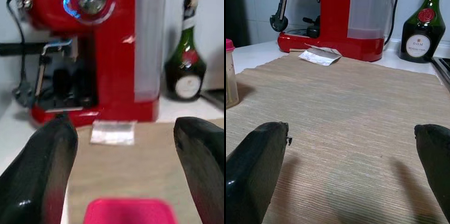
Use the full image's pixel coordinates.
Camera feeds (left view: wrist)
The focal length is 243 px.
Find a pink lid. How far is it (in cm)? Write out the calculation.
Location: (128, 219)
Endpoints: (83, 220), (177, 220)
Size in the image = 177 - 83 = 94 px
Real size ≈ 6.3 cm
Distance from the camera = focal length × real size / size in the image = 243 × 6.3 / 94 = 16.3 cm
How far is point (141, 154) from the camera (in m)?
0.368
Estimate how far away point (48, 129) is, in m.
0.082
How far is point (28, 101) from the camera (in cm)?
46.0
